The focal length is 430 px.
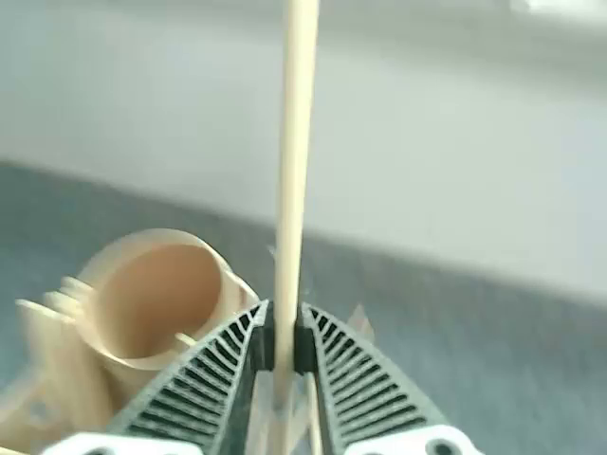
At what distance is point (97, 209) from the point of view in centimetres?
52.7

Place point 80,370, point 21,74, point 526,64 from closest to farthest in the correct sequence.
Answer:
point 80,370, point 526,64, point 21,74

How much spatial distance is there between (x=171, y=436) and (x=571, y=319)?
0.470m

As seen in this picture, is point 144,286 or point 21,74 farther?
point 21,74

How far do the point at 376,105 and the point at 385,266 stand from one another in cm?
18.0

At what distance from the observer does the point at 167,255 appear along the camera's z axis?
0.253m

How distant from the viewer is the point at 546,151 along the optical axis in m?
0.393

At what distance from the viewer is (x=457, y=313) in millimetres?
442

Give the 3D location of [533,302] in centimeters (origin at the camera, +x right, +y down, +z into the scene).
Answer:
(23.3, 7.9, 45.6)

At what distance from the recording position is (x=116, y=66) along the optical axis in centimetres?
43.8

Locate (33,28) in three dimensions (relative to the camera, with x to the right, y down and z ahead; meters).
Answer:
(-0.281, -0.200, 0.426)

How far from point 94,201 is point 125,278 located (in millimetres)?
342

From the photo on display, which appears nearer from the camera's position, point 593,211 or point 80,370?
point 80,370

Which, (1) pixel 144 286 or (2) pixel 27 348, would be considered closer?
(1) pixel 144 286

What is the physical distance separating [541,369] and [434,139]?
0.238 m

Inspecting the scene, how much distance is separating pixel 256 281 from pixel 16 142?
0.373 meters

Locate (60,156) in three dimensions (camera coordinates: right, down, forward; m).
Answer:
(-0.326, -0.092, 0.551)

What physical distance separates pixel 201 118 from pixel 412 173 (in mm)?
231

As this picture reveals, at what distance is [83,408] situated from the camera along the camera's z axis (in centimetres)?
21.6

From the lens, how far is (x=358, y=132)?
426 mm

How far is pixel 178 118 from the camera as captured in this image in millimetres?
465

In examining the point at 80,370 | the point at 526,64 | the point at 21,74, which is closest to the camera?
the point at 80,370

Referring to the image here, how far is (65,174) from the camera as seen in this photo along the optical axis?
570 millimetres
